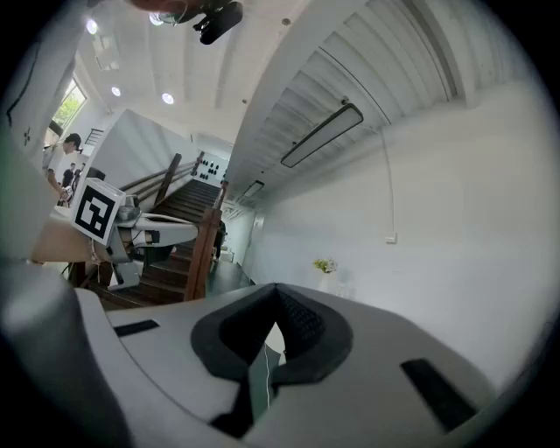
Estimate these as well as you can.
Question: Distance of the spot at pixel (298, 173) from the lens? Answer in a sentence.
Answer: The scene depth at the spot at pixel (298, 173) is 2.64 metres.

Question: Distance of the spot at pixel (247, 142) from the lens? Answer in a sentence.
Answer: The scene depth at the spot at pixel (247, 142) is 1.73 metres.

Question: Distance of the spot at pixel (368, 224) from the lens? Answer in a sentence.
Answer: The scene depth at the spot at pixel (368, 224) is 1.14 metres.

